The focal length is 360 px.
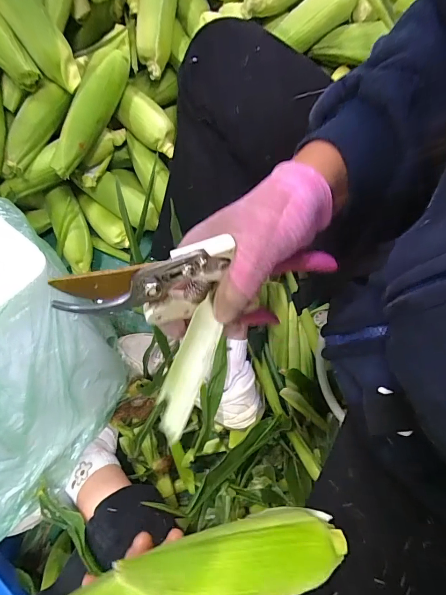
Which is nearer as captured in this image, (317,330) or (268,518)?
(268,518)

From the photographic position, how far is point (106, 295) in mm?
228

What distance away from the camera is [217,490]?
0.477 meters

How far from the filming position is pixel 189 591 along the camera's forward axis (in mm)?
204

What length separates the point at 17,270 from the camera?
289 mm

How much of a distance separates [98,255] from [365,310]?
0.544 meters

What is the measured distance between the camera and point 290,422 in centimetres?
59.2

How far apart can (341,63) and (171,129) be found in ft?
0.975

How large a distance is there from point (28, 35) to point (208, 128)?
0.289m

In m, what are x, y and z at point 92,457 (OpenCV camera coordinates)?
(-0.194, 0.237, 0.488)

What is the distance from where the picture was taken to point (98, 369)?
420 mm

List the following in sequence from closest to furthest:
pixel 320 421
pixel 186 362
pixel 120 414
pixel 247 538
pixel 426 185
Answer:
pixel 186 362, pixel 247 538, pixel 426 185, pixel 120 414, pixel 320 421

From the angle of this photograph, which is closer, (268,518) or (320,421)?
(268,518)

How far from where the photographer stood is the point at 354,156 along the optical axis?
33.4cm

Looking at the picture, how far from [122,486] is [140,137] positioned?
1.832ft

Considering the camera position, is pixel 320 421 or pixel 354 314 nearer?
pixel 354 314

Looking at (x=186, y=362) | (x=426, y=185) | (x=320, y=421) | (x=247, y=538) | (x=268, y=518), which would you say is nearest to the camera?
(x=186, y=362)

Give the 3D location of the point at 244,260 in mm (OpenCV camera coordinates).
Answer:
(12, -21, 230)

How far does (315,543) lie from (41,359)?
11.51 inches

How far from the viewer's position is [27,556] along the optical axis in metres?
0.520

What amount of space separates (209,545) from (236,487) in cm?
27.2

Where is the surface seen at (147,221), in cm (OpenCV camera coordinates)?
(-14.7, -13.7, 68.3)

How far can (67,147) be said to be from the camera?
0.562 meters
